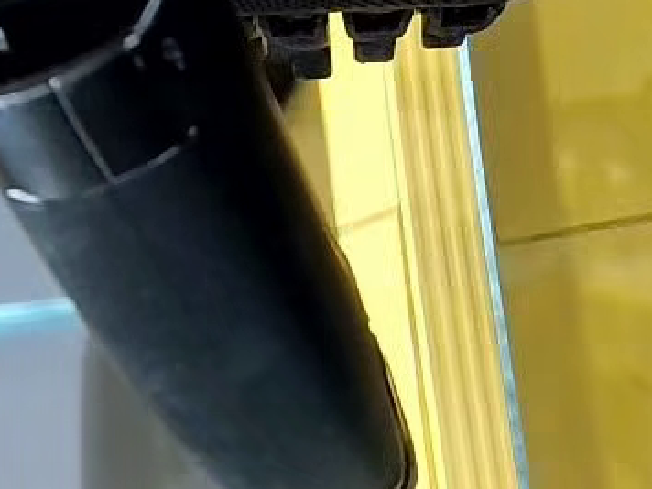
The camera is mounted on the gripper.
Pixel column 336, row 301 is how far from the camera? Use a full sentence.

The depth at pixel column 336, row 301 is 7.4 cm.

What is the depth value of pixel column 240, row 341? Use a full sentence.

From the lens, pixel column 240, row 341 is about 6.8 cm away.

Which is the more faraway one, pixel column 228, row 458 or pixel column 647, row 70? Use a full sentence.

In this photo, of pixel column 228, row 458 and pixel column 647, row 70, the more distant one is pixel column 647, row 70.

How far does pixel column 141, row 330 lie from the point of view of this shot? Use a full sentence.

The z-distance from the camera to pixel column 141, row 330 is 6.5 cm.

